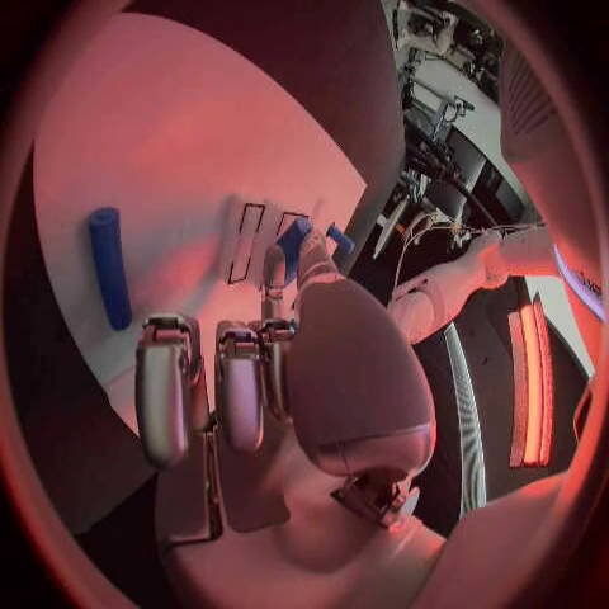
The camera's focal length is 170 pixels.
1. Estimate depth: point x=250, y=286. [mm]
179 millimetres
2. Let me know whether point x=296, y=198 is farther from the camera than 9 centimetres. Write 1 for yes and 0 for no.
1
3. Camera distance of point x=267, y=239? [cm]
13.7 centimetres
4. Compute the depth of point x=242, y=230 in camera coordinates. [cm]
11.2 centimetres
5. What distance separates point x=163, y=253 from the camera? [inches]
3.2 inches
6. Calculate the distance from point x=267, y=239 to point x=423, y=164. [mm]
667 millimetres
